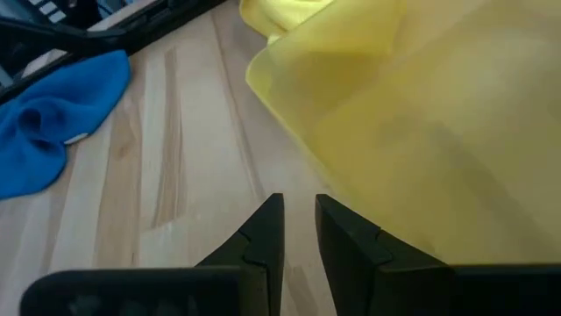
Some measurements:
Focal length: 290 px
pixel x=202, y=75 depth from viewpoint (metres): 0.298
farther from lens, pixel x=246, y=225 or pixel x=152, y=41: pixel x=152, y=41
farther one between pixel x=138, y=142 and pixel x=353, y=65: pixel x=138, y=142
viewer distance to pixel x=324, y=75 (metres): 0.203
pixel x=424, y=220 distance from lens (metres): 0.147
